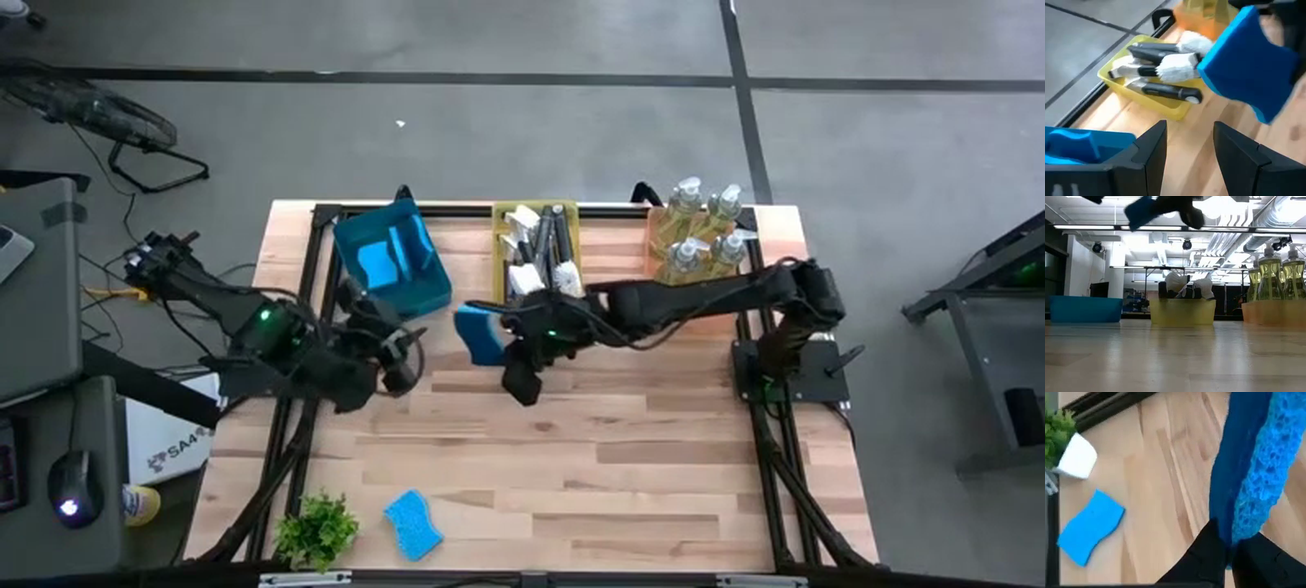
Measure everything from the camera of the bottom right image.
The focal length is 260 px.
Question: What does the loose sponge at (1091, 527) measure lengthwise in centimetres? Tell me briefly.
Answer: 10.7 centimeters.

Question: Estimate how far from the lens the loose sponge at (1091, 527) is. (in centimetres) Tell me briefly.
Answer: Somewhere near 39.9 centimeters.

